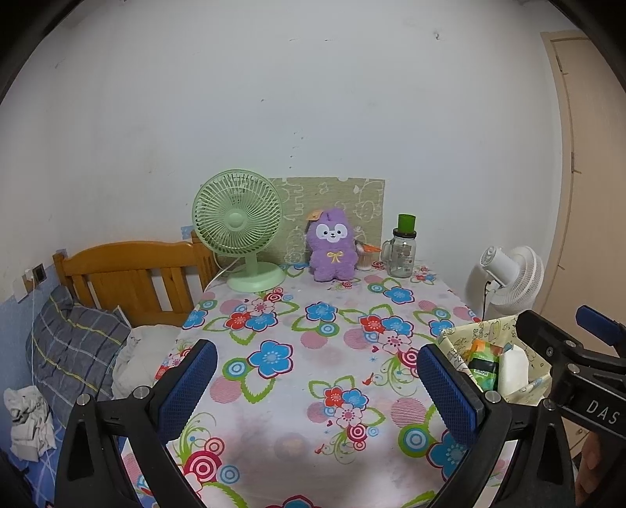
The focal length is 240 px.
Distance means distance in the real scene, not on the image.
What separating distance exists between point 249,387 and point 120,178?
846 millimetres

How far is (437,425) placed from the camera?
0.877 feet

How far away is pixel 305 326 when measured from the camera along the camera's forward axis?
1.653 ft

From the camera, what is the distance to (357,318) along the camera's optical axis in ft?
1.720

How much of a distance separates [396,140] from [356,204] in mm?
257

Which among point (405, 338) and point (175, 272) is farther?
point (175, 272)

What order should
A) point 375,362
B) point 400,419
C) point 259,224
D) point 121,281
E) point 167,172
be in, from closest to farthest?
point 400,419 < point 375,362 < point 259,224 < point 167,172 < point 121,281

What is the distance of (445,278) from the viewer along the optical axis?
0.885m

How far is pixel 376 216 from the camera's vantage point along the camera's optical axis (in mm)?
767

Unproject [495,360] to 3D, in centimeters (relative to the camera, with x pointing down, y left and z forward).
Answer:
(12.5, -25.8, 25.9)

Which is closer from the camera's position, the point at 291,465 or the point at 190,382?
the point at 190,382

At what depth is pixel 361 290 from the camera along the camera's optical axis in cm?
64.2

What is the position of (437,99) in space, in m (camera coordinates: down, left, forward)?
(-0.597, -0.420, 0.589)

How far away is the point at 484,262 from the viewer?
0.739m

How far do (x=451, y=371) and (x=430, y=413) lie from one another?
0.965ft

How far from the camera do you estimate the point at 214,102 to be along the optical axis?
0.562 metres

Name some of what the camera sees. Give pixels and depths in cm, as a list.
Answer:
- plush (331, 251): 67.1 cm

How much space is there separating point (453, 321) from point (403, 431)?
1.061 feet
